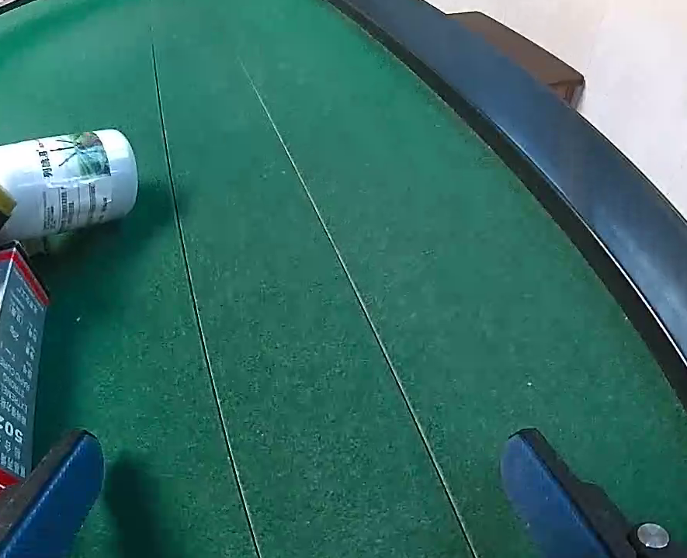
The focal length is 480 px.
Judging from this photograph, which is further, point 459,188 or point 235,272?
point 459,188

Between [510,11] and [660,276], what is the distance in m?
1.120

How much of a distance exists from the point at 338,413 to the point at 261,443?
0.024 metres

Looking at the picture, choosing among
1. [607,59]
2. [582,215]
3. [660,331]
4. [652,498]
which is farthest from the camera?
[607,59]

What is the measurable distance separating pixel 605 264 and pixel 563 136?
8.4 cm

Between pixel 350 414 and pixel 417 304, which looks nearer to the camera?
pixel 350 414

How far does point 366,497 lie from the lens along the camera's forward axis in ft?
0.395

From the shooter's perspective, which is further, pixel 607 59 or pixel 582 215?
pixel 607 59

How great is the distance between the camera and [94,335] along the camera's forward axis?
0.149 meters

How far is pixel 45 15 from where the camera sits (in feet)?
1.269

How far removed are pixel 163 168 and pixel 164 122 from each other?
42 millimetres

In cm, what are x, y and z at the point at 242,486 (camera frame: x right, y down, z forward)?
(-2.7, 5.7, 12.1)

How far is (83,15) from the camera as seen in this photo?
365 mm

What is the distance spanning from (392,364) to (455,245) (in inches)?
2.24

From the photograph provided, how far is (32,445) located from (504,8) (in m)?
1.279

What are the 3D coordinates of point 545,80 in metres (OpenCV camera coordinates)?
(0.413, -0.399, 0.846)

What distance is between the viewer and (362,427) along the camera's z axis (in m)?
0.134

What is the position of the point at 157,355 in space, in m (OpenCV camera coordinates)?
(-0.060, 0.025, 0.146)

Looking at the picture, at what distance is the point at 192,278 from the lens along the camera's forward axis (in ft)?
0.546

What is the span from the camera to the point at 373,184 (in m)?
0.199

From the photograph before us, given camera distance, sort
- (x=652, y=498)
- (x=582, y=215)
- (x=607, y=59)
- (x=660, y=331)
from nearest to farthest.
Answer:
1. (x=652, y=498)
2. (x=660, y=331)
3. (x=582, y=215)
4. (x=607, y=59)

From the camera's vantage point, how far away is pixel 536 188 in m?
0.198

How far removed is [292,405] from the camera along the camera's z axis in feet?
0.450
